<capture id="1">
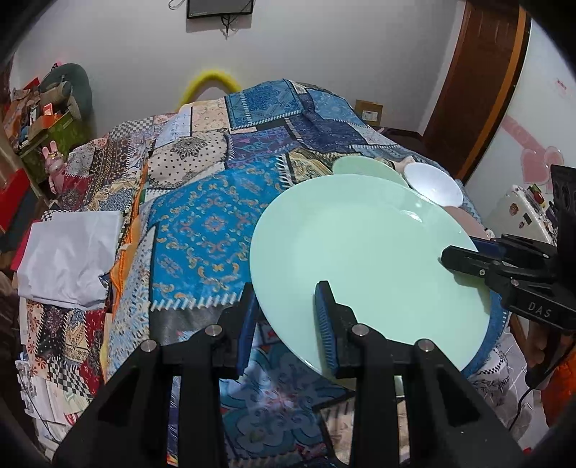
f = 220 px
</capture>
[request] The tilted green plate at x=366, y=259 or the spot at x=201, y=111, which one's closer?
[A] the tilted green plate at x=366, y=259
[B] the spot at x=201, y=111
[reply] [A]
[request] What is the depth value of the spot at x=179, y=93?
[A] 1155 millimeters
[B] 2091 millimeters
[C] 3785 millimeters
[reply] [A]
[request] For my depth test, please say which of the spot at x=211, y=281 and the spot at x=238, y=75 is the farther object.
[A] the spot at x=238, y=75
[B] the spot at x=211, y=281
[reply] [A]
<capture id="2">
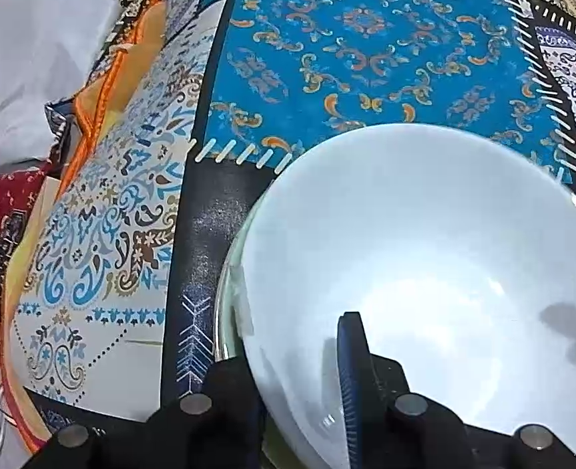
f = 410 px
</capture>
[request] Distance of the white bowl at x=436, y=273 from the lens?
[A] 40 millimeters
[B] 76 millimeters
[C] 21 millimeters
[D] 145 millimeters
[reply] [D]
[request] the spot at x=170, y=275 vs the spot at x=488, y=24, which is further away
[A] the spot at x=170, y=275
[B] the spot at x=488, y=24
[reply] [B]
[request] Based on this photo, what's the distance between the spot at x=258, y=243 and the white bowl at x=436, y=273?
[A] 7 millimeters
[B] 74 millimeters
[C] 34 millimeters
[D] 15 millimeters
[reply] [B]
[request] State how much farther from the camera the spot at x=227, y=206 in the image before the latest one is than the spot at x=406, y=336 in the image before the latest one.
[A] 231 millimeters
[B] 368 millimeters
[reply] [A]
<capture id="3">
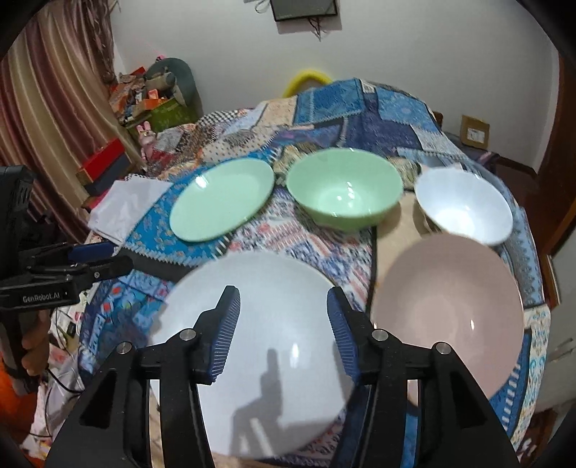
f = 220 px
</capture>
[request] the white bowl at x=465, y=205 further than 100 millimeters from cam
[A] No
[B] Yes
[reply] [B]
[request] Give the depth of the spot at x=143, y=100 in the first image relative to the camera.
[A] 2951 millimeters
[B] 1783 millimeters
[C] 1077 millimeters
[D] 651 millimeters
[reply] [C]
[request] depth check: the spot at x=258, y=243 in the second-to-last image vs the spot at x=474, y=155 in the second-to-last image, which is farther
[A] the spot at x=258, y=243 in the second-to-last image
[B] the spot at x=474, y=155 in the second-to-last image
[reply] [B]
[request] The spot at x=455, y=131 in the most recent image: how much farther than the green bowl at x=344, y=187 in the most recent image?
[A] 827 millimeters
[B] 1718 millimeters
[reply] [A]
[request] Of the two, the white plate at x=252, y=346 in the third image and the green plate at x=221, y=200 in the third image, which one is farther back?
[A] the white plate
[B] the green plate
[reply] [B]
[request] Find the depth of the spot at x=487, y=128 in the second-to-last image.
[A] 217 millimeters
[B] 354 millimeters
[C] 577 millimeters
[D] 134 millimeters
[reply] [A]
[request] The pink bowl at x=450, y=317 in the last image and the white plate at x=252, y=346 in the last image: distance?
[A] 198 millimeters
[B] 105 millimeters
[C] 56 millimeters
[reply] [A]
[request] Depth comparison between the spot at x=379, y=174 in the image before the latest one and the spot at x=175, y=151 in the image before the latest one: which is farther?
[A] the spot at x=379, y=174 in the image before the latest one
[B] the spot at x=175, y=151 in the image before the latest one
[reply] [B]
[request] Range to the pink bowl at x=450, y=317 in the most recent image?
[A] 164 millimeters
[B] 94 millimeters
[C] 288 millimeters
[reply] [A]
